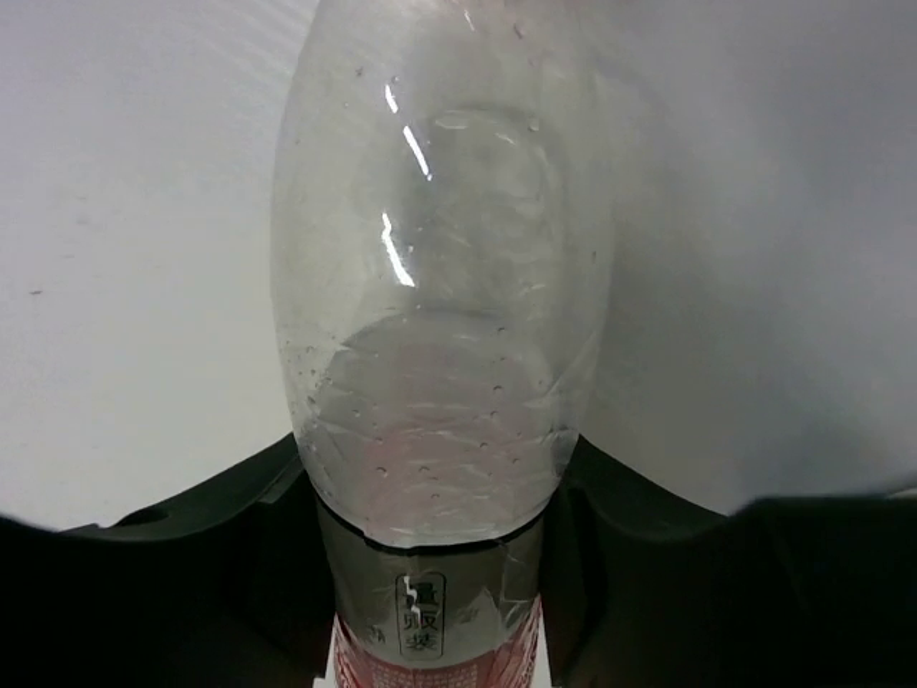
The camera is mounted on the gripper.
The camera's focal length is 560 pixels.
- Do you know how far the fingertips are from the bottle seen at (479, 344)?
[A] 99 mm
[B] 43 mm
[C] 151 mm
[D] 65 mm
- D
